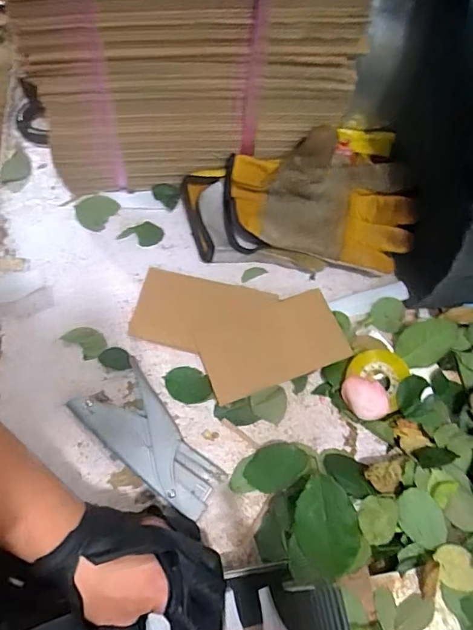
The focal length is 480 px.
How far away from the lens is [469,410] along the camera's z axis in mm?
444

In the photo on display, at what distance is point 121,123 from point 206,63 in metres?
0.106

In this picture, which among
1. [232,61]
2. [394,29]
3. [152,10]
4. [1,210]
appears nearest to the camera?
[152,10]

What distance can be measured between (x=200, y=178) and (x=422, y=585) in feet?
1.404

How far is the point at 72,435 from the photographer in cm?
44.6

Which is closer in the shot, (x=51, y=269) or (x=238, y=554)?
(x=238, y=554)

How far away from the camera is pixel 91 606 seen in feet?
1.053

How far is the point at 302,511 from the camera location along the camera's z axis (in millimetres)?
395

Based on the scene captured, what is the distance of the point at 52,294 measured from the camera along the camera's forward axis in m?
0.503

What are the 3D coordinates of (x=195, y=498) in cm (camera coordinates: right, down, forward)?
(-3.4, 15.4, 40.6)

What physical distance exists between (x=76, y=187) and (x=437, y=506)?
48.0 centimetres

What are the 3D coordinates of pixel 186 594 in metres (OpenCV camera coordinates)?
(-0.034, 0.189, 0.327)

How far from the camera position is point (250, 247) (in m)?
0.505

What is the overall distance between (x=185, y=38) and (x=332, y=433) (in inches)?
14.34

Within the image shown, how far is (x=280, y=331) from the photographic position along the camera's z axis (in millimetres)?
485

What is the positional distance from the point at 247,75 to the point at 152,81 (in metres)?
0.083

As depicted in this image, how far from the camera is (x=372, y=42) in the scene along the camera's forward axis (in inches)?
18.77

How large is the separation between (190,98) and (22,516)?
1.194ft

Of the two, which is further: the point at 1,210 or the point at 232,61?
the point at 1,210

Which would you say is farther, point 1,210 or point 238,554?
point 1,210

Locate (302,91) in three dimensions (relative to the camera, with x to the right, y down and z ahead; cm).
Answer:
(6.0, -20.4, 44.0)

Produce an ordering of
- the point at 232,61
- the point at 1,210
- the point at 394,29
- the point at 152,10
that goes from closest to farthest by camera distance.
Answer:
the point at 152,10 < the point at 232,61 < the point at 394,29 < the point at 1,210

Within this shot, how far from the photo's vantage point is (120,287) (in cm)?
51.0
